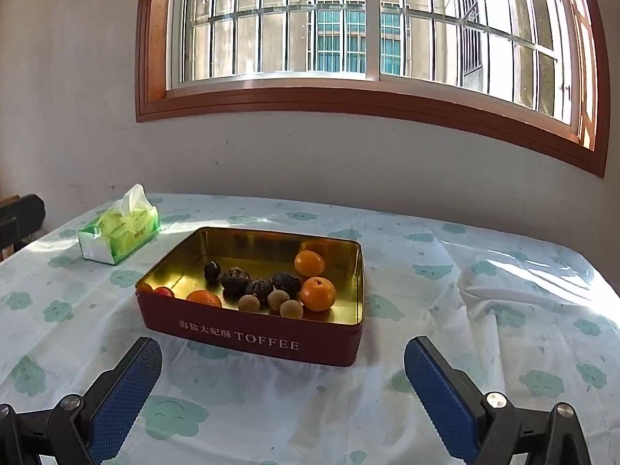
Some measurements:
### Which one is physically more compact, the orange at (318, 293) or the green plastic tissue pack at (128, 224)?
the orange

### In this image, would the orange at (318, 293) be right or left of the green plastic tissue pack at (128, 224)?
right

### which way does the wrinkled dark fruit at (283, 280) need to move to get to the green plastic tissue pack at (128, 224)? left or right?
left

